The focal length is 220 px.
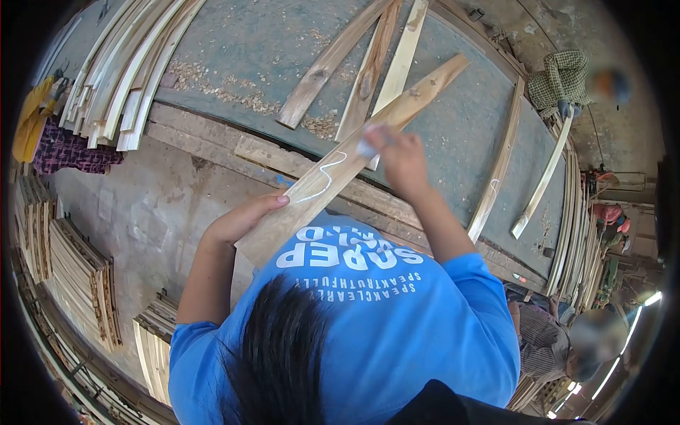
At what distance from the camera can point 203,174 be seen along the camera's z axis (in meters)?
1.112

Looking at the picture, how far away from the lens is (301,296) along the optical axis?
0.185 meters

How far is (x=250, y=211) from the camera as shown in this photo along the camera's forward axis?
268 millimetres

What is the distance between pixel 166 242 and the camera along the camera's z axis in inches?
43.37

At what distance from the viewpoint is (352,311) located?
7.31 inches

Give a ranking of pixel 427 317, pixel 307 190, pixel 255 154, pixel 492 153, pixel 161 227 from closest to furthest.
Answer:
pixel 427 317, pixel 307 190, pixel 255 154, pixel 492 153, pixel 161 227

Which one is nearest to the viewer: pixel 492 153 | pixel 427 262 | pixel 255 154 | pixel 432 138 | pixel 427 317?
pixel 427 317

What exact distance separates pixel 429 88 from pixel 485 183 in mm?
410

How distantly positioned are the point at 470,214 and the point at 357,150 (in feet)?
1.670

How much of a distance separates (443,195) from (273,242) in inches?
20.64

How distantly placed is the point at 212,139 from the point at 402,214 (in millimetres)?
553

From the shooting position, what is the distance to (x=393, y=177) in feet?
1.106

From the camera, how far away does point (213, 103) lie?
0.459m

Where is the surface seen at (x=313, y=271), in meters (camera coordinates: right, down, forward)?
(-0.026, 0.061, 0.218)

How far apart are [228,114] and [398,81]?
47.6 centimetres

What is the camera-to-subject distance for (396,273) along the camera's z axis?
0.784 feet

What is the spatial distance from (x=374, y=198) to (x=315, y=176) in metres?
0.260

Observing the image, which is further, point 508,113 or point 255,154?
point 508,113

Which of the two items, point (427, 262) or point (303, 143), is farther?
point (303, 143)

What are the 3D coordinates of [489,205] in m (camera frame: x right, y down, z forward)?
(0.503, -0.023, 0.601)

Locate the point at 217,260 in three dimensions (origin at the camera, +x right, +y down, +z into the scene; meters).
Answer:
(-0.174, 0.069, 0.272)

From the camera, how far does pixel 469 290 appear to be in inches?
11.24

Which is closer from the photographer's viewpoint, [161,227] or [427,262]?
[427,262]
